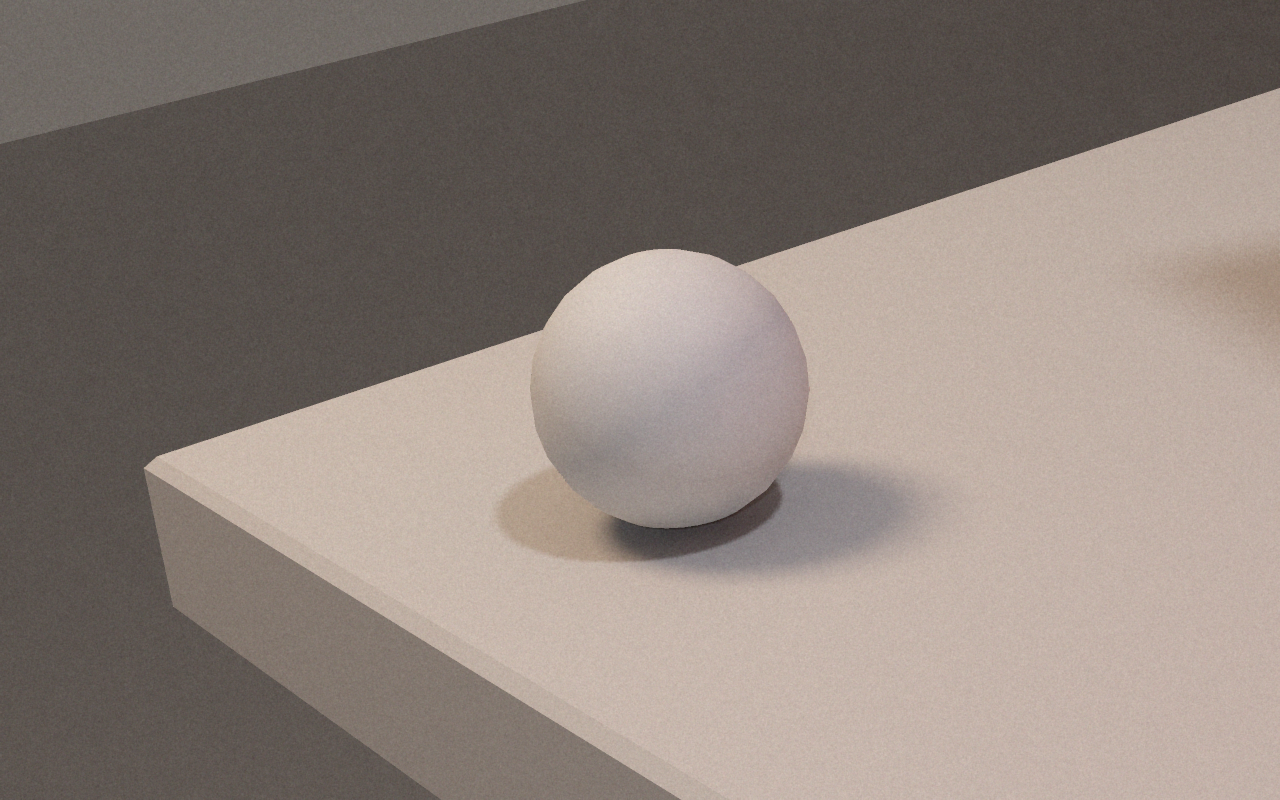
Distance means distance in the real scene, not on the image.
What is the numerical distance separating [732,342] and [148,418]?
2.65m

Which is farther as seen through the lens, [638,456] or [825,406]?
[825,406]

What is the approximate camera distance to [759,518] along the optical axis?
0.33 metres

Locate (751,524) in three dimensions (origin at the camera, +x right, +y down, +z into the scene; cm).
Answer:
(1.6, 1.8, 33.0)

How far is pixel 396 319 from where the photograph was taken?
3.15 m

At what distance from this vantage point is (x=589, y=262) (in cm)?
329.1

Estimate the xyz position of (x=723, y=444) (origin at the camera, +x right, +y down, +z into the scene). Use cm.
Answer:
(1.1, 0.6, 31.2)

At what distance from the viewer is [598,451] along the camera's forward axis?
12.36 inches

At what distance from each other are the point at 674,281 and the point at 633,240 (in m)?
3.06

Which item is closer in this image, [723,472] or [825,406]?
[723,472]

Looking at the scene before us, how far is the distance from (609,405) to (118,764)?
179.6 centimetres

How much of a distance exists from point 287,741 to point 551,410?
175.4 cm

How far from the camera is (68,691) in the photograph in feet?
7.12

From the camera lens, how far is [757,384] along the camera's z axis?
1.026ft

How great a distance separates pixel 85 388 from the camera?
3031 mm

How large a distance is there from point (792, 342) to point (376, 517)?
7.3 centimetres

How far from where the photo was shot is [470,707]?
305 millimetres

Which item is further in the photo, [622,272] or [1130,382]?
[1130,382]

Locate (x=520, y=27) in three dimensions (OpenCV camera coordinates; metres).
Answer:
(-0.263, -0.820, 5.058)

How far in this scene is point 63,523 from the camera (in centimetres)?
258.2
